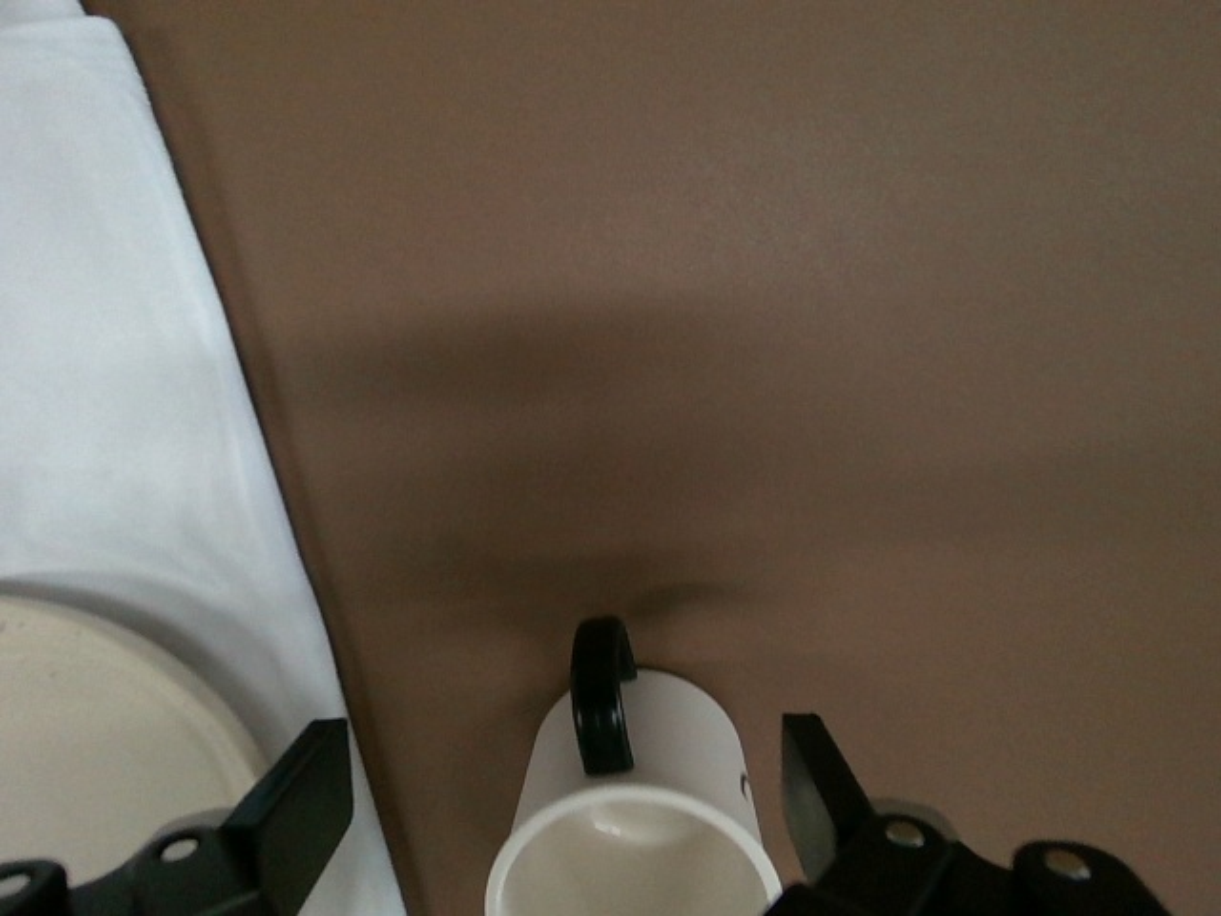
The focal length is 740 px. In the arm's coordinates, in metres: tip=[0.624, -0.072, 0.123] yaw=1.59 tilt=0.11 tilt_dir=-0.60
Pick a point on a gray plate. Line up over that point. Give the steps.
Gray plate: at (96, 747)
Spot straight below the gripper: (606, 542)
Offset right in the picture ≈ -0.222 m
Offset up in the picture ≈ -0.091 m
Picture right, in the arm's axes = (cos(yaw), sin(yaw)) = (cos(1.59), sin(1.59)) = (-0.019, 1.000)
Picture up, in the arm's axes = (-sin(yaw), cos(yaw)) = (-1.000, -0.019)
Move = offset right * picture right + offset up * picture up = -0.222 * (-0.019, 1.000) + (-0.091) * (-1.000, -0.019) = (0.095, -0.220) m
Goal = tip + move = (0.624, -0.072) + (0.095, -0.220) = (0.719, -0.292) m
Distance to move = sqrt(0.095^2 + (-0.220)^2) = 0.240 m
Lined up before moving (within 0.02 m)? 0.240 >= 0.02, so no
